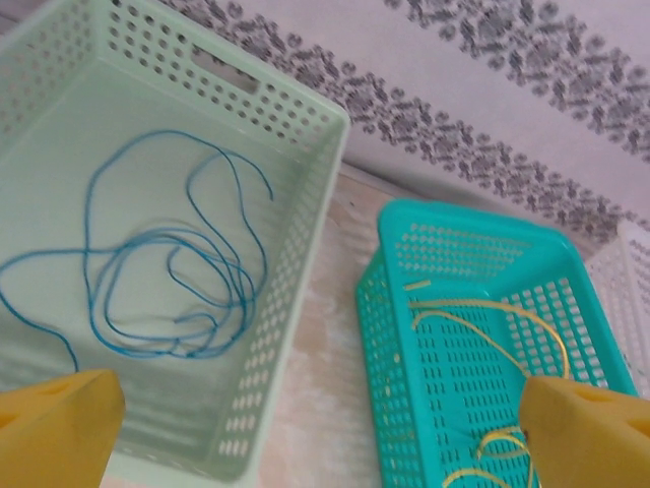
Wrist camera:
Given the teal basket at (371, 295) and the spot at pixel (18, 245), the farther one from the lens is the teal basket at (371, 295).
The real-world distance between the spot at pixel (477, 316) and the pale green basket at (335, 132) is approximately 26.7 centimetres.
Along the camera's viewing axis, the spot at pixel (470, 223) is 37.1 centimetres out.
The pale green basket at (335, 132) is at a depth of 39.5 centimetres.
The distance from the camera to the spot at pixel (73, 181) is 32.7 centimetres.
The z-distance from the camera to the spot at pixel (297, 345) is 35.6 centimetres.
